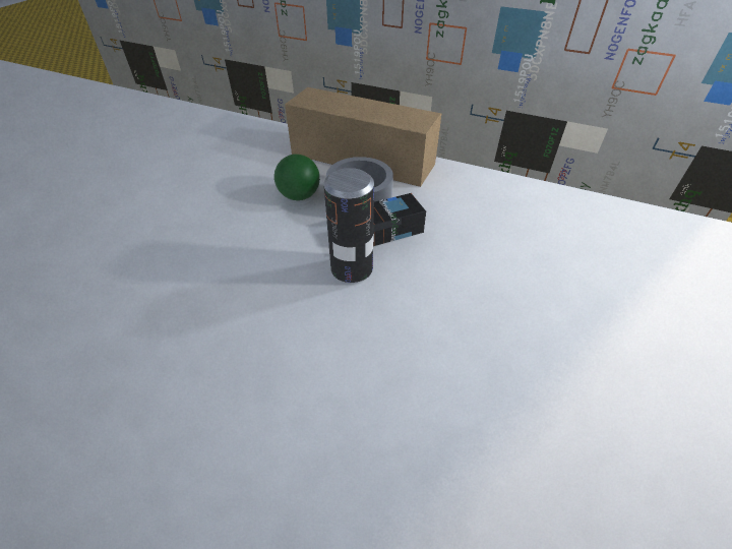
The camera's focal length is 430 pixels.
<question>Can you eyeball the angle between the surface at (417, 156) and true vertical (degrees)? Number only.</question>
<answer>0</answer>
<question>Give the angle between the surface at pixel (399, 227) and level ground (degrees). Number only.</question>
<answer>90</answer>
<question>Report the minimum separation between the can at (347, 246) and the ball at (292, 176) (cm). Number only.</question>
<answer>11.9</answer>
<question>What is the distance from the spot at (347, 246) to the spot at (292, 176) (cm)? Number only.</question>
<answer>17.8</answer>
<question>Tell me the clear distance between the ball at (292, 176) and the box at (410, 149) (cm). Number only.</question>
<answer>6.6</answer>
